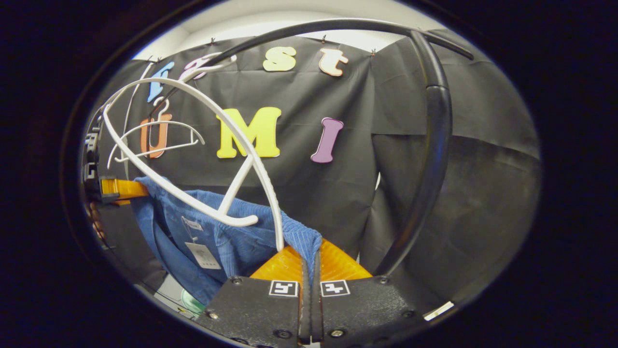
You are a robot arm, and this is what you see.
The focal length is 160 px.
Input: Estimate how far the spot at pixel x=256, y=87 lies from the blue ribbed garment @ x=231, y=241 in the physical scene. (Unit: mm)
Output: 717mm
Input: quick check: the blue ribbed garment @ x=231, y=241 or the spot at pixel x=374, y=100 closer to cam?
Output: The blue ribbed garment @ x=231, y=241
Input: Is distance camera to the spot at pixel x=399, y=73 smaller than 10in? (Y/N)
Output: N
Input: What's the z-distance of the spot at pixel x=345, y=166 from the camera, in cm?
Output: 80.3cm
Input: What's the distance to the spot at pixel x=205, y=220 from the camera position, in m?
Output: 0.146m
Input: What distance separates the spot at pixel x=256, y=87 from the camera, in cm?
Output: 57.2cm
